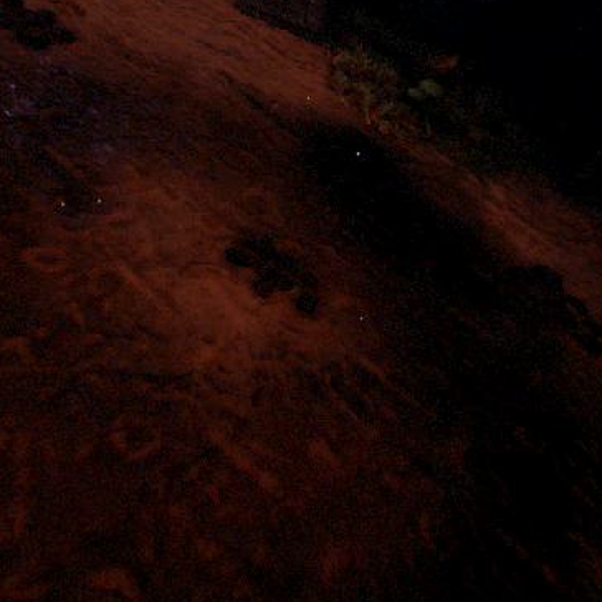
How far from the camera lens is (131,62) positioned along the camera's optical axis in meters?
4.02

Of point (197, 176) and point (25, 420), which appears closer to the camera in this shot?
point (25, 420)

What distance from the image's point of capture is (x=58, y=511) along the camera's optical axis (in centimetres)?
195

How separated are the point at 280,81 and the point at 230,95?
0.79 m

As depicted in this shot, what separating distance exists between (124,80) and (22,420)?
2.79 meters

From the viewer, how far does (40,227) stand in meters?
2.63

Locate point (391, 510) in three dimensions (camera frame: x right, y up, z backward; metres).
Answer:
(0.38, -0.89, -2.53)

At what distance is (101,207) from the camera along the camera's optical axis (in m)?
2.90

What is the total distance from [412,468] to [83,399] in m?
1.56

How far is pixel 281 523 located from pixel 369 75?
5.24 meters

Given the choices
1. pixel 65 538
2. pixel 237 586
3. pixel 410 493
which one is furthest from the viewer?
pixel 410 493

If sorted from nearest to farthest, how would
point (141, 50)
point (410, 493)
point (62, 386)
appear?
point (62, 386), point (410, 493), point (141, 50)

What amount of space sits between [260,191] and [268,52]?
2503mm

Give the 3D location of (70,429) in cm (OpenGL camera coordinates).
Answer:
(-90, -48, -212)

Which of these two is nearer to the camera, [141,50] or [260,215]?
[260,215]

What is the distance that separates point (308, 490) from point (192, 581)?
23.6 inches

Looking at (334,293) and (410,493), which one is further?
(334,293)

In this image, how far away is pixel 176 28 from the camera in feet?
15.6

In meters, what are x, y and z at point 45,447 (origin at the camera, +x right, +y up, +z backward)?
(-0.96, -0.53, -2.04)

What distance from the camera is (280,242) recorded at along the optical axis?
3.36 metres

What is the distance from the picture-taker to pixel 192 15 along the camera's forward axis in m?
5.10

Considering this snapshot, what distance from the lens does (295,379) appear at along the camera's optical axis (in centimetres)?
274

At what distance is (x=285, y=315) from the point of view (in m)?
2.99
